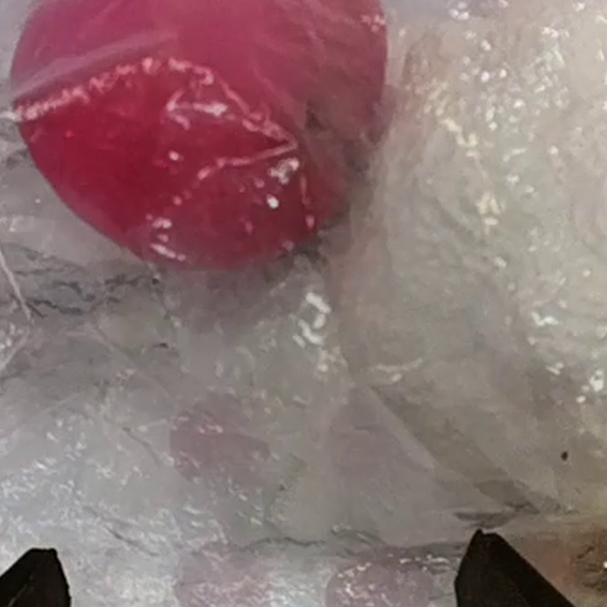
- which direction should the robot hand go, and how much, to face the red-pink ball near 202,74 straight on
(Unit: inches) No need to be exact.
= 0 to the left / 3 up
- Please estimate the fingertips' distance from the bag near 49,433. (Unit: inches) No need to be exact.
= 4
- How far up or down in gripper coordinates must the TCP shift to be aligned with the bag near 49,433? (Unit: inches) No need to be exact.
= 1 down
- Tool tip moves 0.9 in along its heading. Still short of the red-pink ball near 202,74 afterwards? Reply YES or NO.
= YES.
